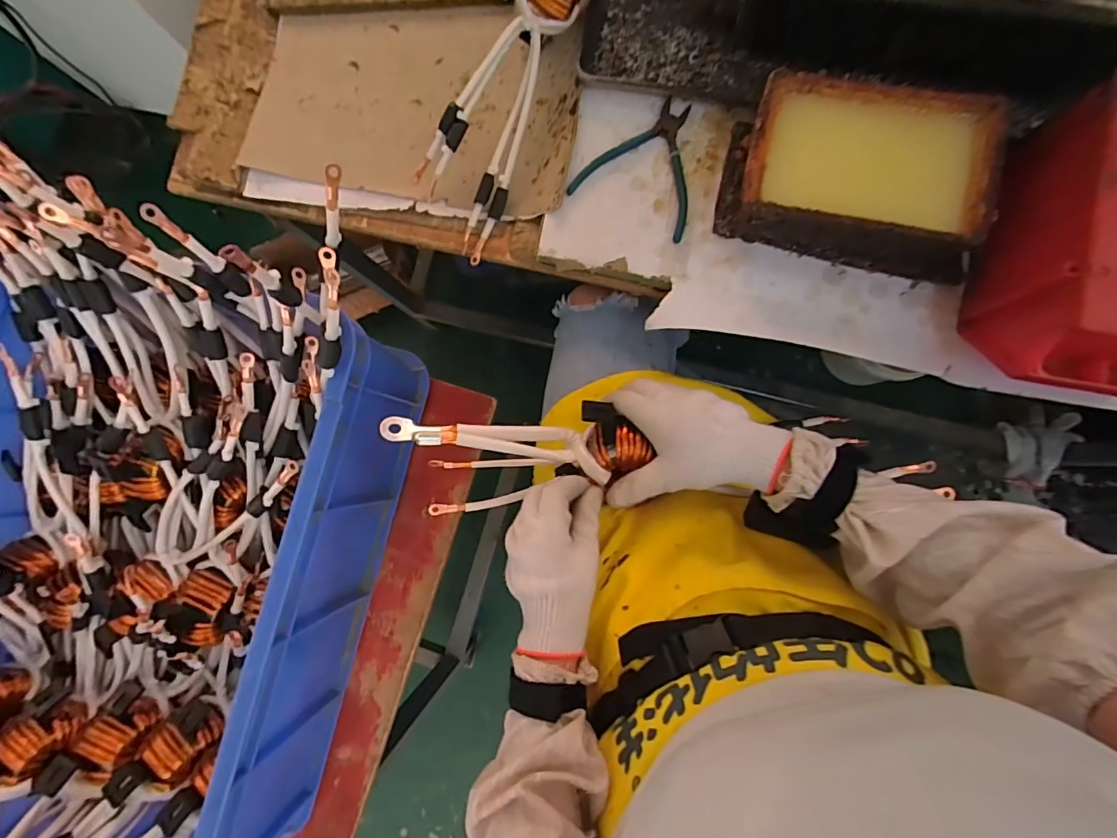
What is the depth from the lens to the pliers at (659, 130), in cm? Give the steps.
Opposite edges: (566, 194), (691, 105)
Physical span across the line of sight ~ 15.8 cm
Apparent span = sqrt((691 - 566)**2 + (194 - 105)**2) = 153 px
Focal length ~ 490 px
Depth = focal length * physical span / apparent span = 490 * 15.8 / 153 = 50.6 cm
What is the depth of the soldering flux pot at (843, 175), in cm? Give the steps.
Opposite edges: (727, 151), (995, 195)
Physical span across the line of sight ~ 25.1 cm
Apparent span = sqrt((995 - 727)**2 + (195 - 151)**2) = 272 px
Depth = focal length * physical span / apparent span = 490 * 25.1 / 272 = 45.2 cm
